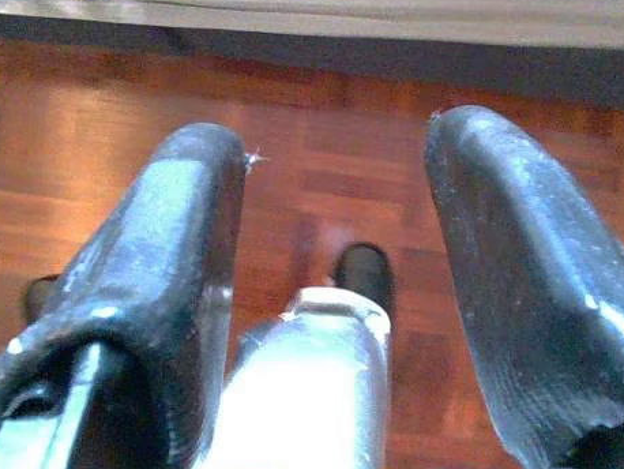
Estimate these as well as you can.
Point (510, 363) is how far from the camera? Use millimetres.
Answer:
67 millimetres
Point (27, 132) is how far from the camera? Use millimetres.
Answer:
685 millimetres
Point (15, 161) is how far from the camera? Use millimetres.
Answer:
693 millimetres
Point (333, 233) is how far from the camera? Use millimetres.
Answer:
673 millimetres
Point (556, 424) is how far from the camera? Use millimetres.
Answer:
63 millimetres
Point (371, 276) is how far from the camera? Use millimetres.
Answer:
642 millimetres
